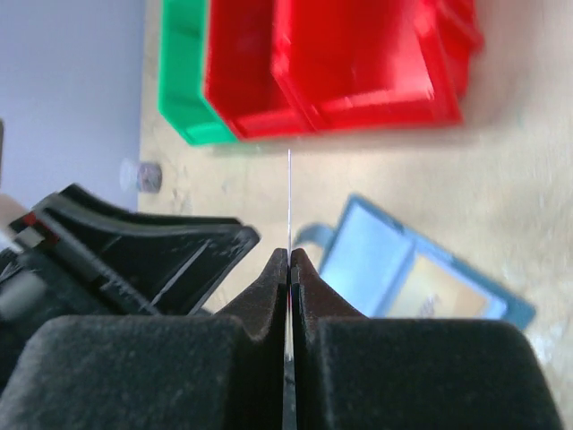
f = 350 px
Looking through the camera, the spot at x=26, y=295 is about 17.4 cm away.
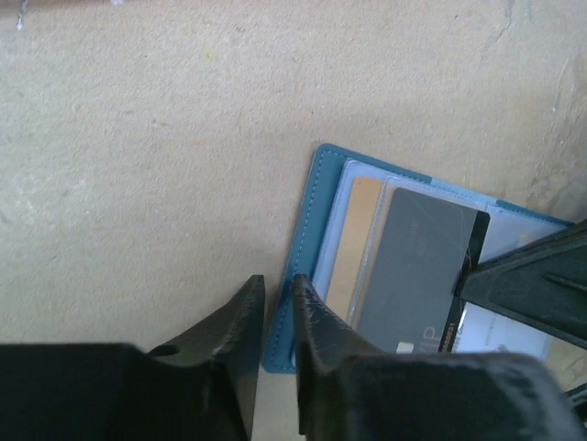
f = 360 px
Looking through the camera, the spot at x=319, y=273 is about 15.9 cm away.
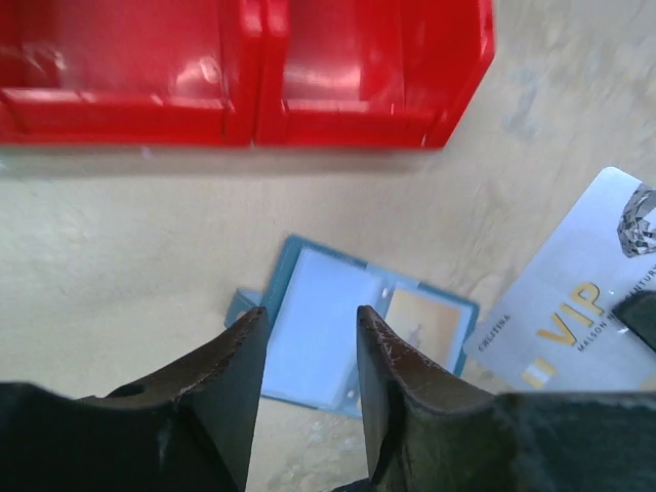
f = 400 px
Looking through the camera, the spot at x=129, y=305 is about 22.6 cm away.
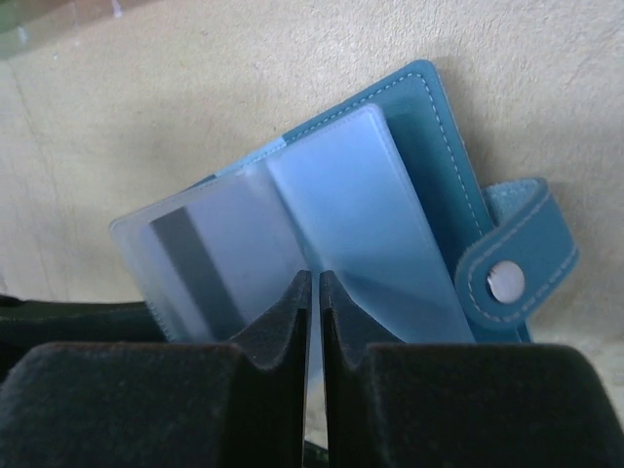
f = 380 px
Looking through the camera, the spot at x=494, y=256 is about 9.5 cm away.
